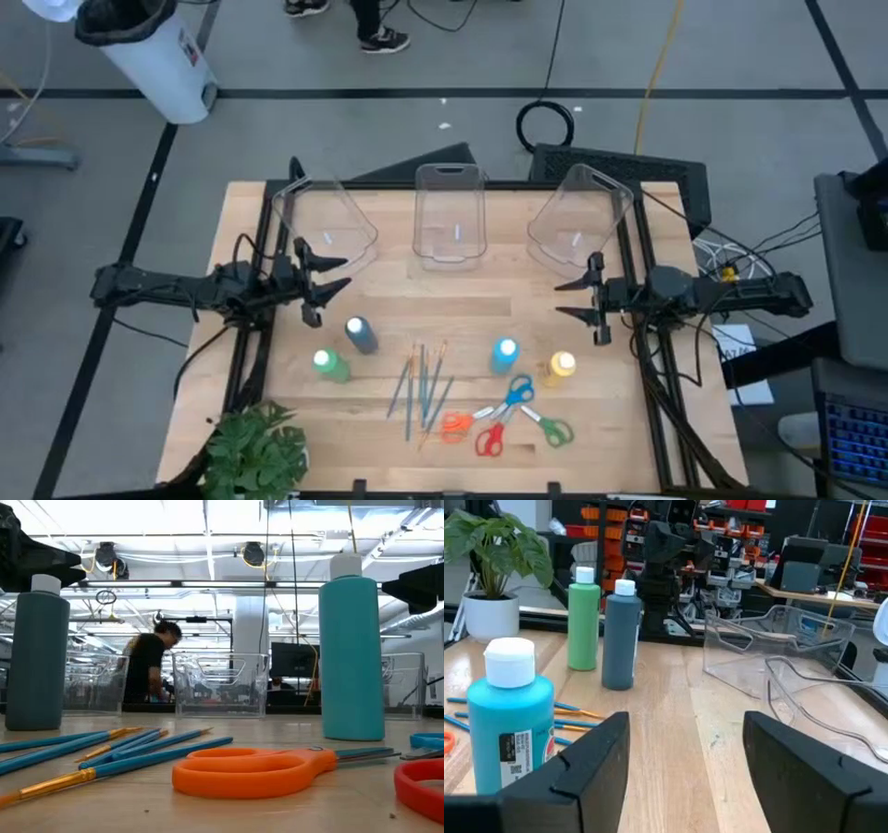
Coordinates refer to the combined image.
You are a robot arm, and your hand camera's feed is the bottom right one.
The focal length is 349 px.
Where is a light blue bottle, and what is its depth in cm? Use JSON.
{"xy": [511, 728], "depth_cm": 19.5}
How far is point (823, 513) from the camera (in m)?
4.560
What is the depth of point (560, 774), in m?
0.066
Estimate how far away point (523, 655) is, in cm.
19.8
